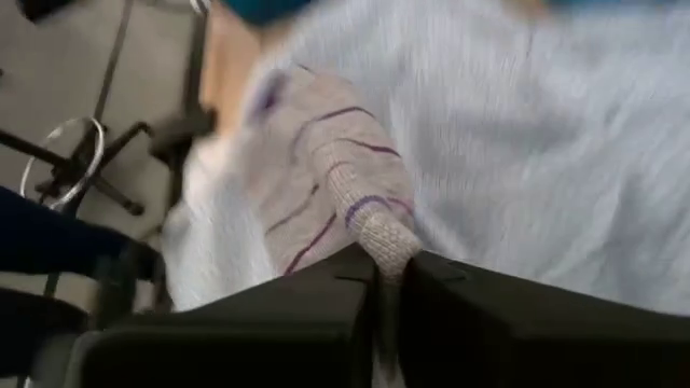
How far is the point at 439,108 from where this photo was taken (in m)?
0.148

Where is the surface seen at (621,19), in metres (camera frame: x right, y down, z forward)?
(0.122, -0.078, 0.153)

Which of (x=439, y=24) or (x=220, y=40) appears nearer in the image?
(x=439, y=24)

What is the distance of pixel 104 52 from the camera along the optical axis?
2158 millimetres

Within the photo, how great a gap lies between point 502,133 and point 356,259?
88mm

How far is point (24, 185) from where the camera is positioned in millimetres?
1698

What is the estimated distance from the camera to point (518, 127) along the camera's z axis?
131 millimetres

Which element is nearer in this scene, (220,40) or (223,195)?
(223,195)

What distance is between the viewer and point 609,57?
0.145 meters

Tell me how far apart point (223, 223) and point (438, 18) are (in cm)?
14.8

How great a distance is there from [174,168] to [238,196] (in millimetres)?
118

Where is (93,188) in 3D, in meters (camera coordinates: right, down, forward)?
(-1.181, -0.038, 1.622)

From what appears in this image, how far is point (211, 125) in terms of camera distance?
25.8 centimetres

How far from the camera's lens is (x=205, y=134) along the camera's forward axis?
0.257 m

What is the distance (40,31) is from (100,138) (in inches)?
77.11

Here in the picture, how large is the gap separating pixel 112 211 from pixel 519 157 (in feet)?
5.831

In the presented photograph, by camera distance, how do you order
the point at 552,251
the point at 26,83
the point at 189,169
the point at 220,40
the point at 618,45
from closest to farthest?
the point at 552,251, the point at 618,45, the point at 189,169, the point at 220,40, the point at 26,83

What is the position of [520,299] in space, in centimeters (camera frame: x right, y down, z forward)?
(2.5, 1.5, 5.0)

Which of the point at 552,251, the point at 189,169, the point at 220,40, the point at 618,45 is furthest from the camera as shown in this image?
the point at 220,40

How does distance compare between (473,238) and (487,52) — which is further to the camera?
(487,52)

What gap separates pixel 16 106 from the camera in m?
2.287

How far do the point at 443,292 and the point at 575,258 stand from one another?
0.077 m

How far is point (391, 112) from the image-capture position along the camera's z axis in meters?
0.161
